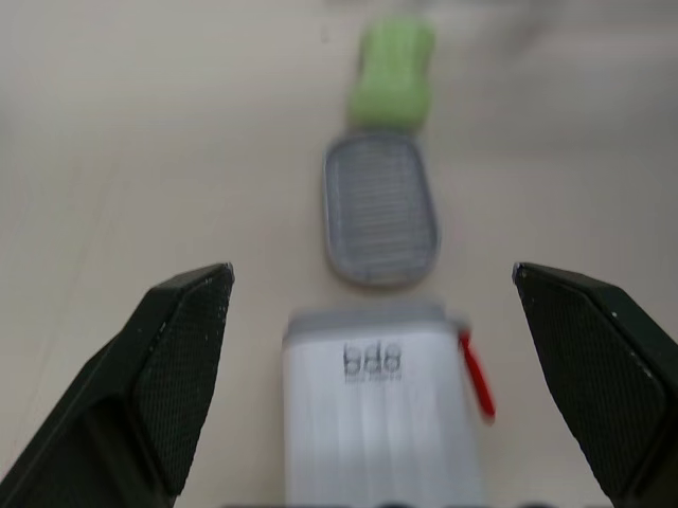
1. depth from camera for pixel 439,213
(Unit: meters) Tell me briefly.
In this image, the depth of pixel 439,213 is roughly 0.195 meters.
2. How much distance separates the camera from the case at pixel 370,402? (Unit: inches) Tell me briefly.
The case at pixel 370,402 is at a depth of 4.8 inches.
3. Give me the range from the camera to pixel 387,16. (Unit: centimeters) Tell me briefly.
Looking through the camera, pixel 387,16 is about 27.8 centimeters away.
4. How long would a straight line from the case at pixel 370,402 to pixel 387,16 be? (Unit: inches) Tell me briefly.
The distance of the case at pixel 370,402 from pixel 387,16 is about 10.2 inches.
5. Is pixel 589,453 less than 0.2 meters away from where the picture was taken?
Yes.
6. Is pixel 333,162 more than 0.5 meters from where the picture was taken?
No.
